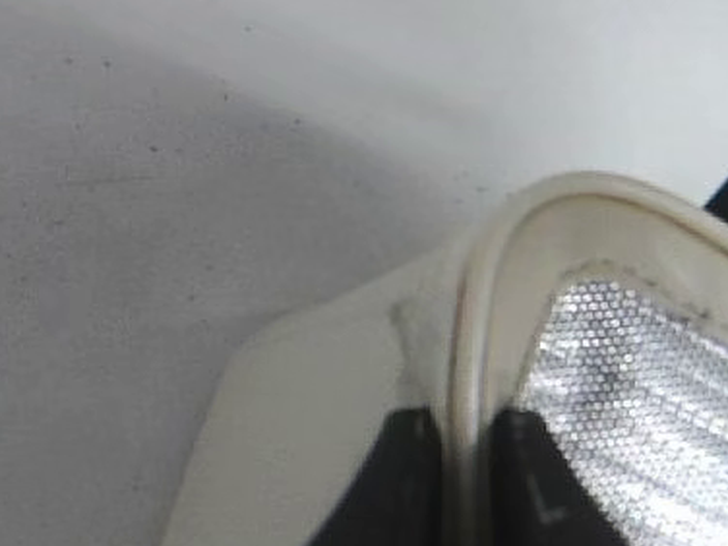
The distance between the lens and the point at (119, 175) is 10.0 in.
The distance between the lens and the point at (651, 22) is 12.2 in.
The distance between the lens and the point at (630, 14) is 12.1 in.
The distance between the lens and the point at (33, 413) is 9.5 in.
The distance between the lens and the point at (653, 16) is 12.3 in.
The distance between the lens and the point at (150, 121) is 10.2 in.
